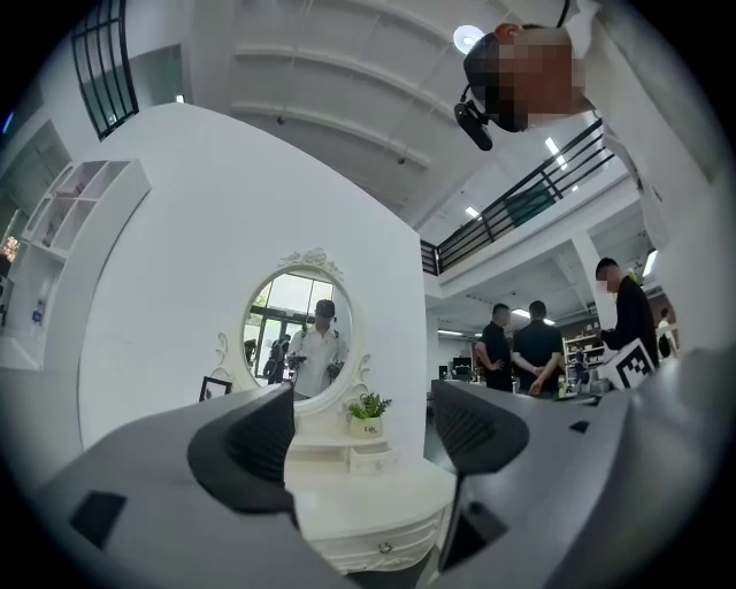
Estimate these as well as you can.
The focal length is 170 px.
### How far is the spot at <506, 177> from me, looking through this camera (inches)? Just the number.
130.9

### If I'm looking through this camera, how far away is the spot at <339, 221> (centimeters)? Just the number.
96.2

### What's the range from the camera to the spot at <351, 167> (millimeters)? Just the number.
4355

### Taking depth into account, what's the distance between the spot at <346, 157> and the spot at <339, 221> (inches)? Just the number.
183.7

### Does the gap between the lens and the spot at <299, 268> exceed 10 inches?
yep

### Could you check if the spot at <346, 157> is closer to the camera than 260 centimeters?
nope

